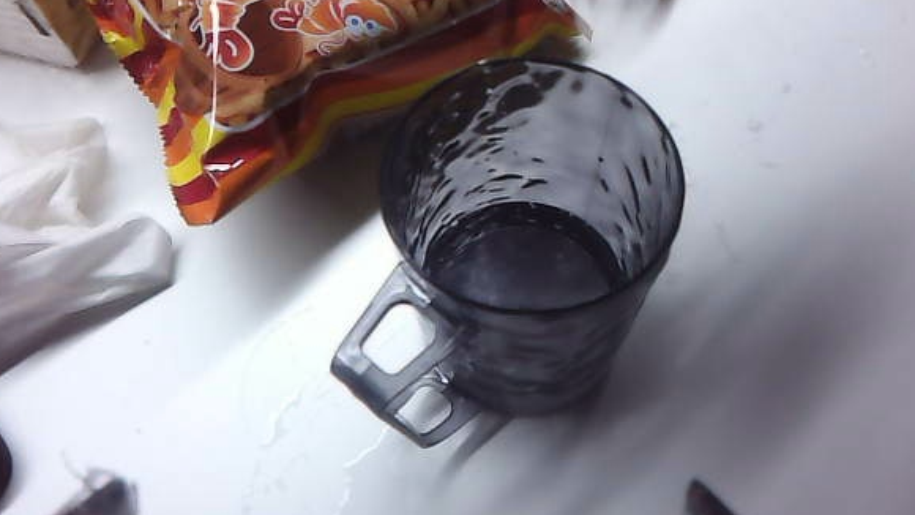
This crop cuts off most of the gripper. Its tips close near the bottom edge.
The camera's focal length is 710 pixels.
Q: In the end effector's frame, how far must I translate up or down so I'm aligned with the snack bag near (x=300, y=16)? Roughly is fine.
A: 2 centimetres up
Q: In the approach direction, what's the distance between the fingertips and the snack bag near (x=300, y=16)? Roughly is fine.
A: about 19 centimetres
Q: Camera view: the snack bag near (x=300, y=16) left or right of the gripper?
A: left
